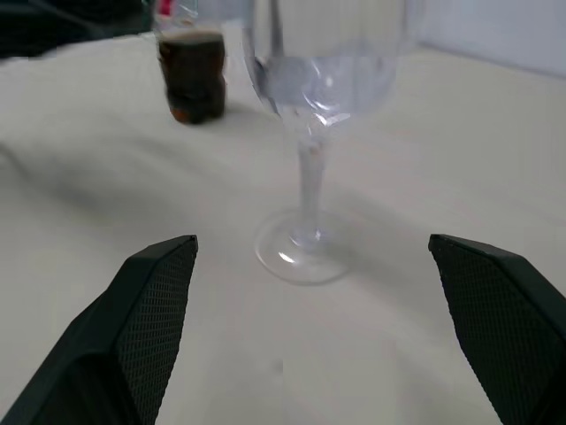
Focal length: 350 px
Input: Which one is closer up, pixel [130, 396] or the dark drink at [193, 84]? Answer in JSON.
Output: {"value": "pixel [130, 396]"}
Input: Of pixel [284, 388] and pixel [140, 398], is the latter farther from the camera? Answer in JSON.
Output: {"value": false}
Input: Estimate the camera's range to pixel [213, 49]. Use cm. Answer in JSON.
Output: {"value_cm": 32.8}
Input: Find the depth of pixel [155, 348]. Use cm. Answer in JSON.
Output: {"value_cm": 7.0}
